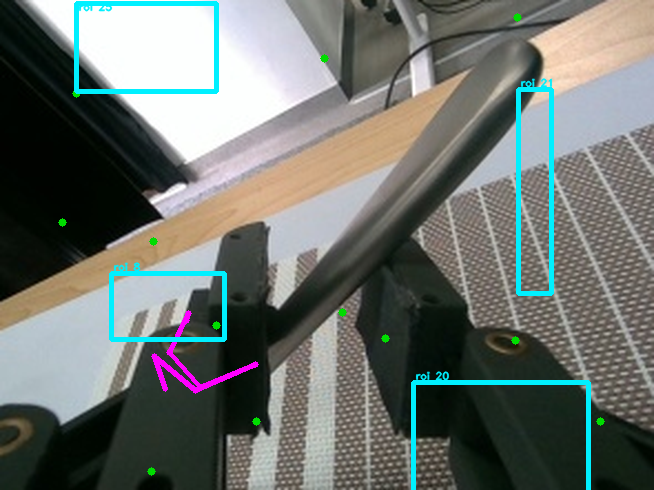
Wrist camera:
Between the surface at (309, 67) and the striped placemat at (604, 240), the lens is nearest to the striped placemat at (604, 240).
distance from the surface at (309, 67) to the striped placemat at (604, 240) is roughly 158.5 centimetres
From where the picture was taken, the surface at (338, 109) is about 164.6 centimetres away.
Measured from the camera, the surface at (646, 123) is 18.0 centimetres away.
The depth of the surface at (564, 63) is 25.4 centimetres.
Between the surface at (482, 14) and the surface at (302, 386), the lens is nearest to the surface at (302, 386).
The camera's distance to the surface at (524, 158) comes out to 19.8 centimetres.
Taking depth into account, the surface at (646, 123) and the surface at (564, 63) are 8.9 centimetres apart.
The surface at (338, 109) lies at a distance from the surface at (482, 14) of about 52.7 centimetres.
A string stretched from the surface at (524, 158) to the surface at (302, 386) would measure 12.4 centimetres.
